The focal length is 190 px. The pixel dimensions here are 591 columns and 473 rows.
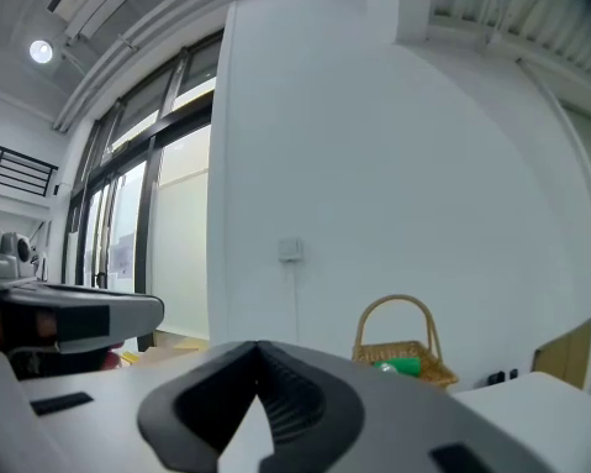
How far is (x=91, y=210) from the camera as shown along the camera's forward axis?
5.385 ft

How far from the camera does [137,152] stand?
4.930 ft

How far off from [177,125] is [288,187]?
149.6 cm

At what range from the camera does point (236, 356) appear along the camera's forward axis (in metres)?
0.08

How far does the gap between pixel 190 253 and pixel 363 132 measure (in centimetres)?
124.8

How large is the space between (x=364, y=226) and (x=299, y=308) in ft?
1.22

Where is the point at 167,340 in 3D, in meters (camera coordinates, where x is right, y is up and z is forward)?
(-1.000, -0.837, 1.139)

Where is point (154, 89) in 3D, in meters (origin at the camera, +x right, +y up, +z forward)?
(-1.928, 2.227, 1.856)

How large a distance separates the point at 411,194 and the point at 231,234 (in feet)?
2.37

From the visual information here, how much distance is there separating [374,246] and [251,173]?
1.921 ft

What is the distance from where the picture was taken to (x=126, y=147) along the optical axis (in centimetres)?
149.5

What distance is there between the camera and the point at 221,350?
8.5 cm

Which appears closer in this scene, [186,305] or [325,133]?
[325,133]

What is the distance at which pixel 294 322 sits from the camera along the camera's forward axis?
0.65 m

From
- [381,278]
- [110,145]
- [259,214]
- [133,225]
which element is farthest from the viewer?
[110,145]

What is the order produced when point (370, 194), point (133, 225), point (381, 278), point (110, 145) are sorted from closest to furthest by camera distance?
1. point (381, 278)
2. point (370, 194)
3. point (133, 225)
4. point (110, 145)

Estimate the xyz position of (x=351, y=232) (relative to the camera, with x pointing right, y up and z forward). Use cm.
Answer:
(19.9, 1.4, 67.1)

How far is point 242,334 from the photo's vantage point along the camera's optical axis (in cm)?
66.7

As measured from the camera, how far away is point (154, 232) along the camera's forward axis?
4.295ft

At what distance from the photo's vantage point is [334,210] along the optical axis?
0.70 m

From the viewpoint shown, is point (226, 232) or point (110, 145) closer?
point (226, 232)

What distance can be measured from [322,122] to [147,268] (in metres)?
1.61

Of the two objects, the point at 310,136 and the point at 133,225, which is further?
the point at 133,225
